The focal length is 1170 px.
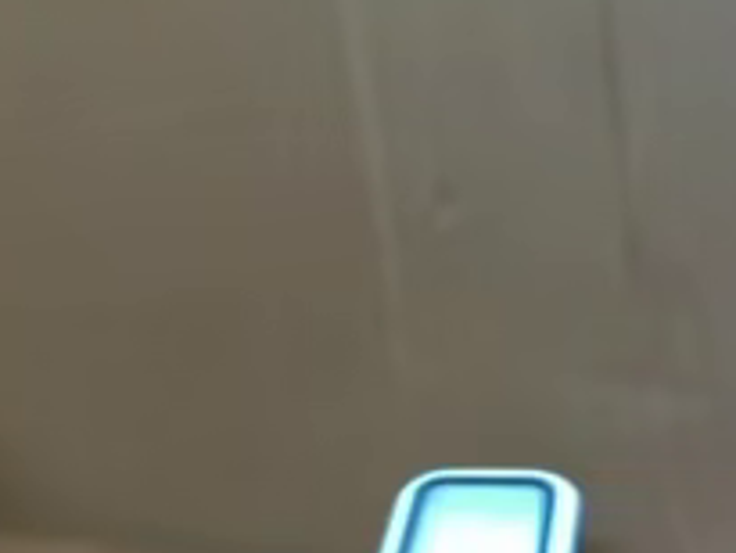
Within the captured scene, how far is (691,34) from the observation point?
1.978ft

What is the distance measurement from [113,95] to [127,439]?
0.795ft

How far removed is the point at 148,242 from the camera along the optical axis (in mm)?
765

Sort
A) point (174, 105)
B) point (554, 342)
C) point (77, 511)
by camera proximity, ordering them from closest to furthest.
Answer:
point (554, 342)
point (174, 105)
point (77, 511)

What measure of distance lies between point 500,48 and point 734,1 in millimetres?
113

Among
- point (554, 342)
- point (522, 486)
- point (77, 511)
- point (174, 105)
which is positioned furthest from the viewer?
point (77, 511)

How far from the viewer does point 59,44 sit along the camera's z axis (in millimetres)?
762

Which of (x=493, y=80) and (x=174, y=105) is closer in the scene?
(x=493, y=80)

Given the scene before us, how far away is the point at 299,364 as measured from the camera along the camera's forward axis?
0.737m

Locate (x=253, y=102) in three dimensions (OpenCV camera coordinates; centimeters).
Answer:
(-7.1, -10.6, 70.9)

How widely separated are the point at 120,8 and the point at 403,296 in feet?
0.847

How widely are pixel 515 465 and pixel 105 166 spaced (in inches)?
12.60

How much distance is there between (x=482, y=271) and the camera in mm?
674

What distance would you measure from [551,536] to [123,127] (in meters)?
0.371

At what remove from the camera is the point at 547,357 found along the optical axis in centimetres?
67.0

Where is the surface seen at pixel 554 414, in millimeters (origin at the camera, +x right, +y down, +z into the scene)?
(98, 75, 677)

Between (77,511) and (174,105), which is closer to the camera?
(174,105)

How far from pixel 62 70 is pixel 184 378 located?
0.738 ft

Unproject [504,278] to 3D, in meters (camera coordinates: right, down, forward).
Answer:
(0.071, 0.000, 0.670)

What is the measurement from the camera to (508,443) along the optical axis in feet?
2.269

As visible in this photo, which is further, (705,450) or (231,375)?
(231,375)

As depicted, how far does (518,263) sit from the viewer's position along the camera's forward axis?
0.665 metres

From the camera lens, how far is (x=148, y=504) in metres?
0.814
